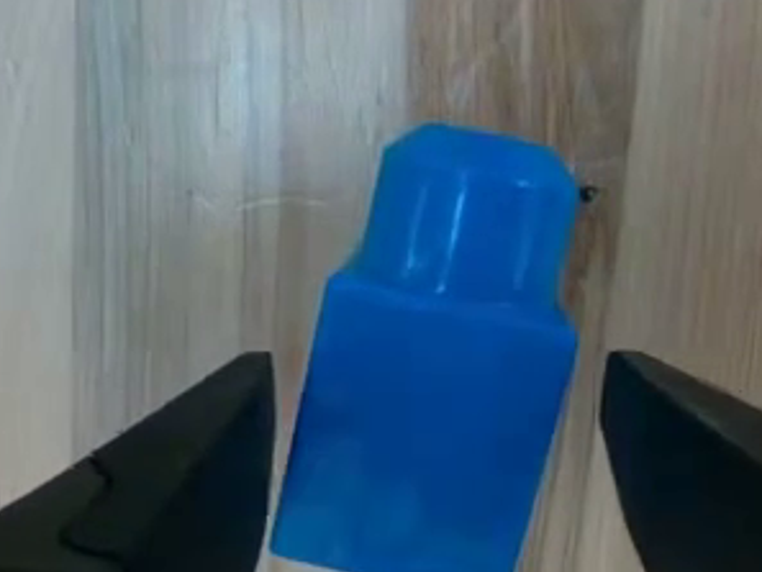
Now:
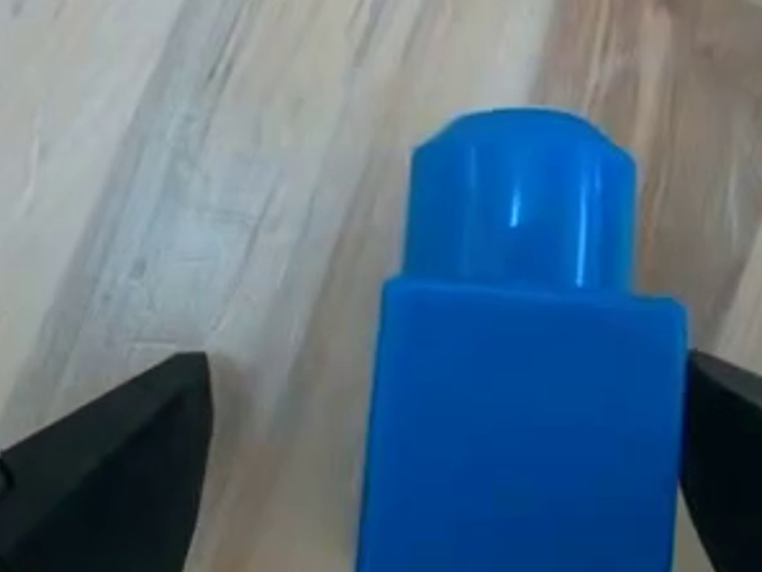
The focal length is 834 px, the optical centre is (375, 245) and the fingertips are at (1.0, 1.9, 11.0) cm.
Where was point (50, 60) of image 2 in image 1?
out of view
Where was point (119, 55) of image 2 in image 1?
out of view
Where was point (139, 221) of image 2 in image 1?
[116, 98]
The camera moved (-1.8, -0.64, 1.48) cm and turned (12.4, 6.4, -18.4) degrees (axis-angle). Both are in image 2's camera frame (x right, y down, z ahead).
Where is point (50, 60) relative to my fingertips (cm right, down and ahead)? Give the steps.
Match in image 1: out of view, so can't triangulate
Estimated depth ≈ 11.8 cm
Right of the camera = (x − centre x) × depth / focal length = (50 − 375) × 11.8 / 834 = -4.6 cm
Down from the camera = (y − centre y) × depth / focal length = (60 − 245) × 11.8 / 834 = -2.6 cm
From the fingertips = (right, down, depth) − fingertips = (-4.6, -2.6, 11.8) − (1.0, 1.9, 11.0) = (-5.6, -4.5, 0.8) cm
Would closing now pinch that exact spot? no
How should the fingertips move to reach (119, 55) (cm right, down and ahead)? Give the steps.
Match in image 1: out of view, so can't triangulate
Estimated depth ≈ 11.8 cm
Right of the camera = (x − centre x) × depth / focal length = (119 − 375) × 11.8 / 834 = -3.6 cm
Down from the camera = (y − centre y) × depth / focal length = (55 − 245) × 11.8 / 834 = -2.7 cm
From the fingertips = (right, down, depth) − fingertips = (-3.6, -2.7, 11.8) − (1.0, 1.9, 11.0) = (-4.6, -4.6, 0.8) cm
Would closing now pinch that exact spot? no
